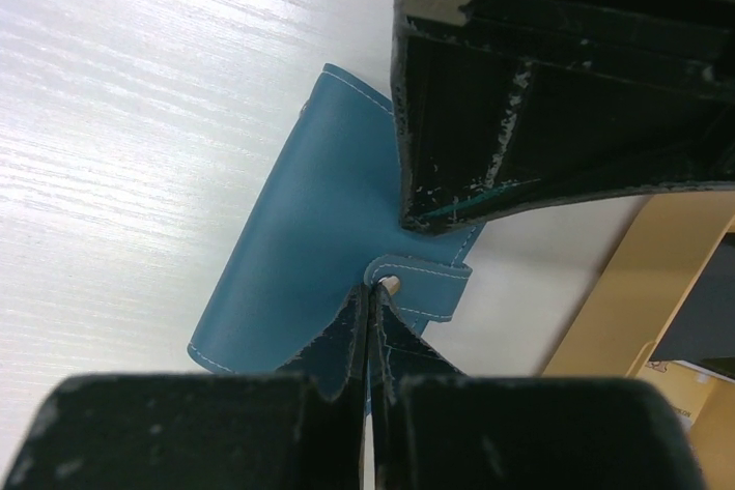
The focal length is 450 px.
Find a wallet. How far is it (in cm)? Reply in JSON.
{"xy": [324, 241], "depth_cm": 14.9}
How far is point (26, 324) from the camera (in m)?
0.143
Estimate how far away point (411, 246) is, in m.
0.155
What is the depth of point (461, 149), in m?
0.106
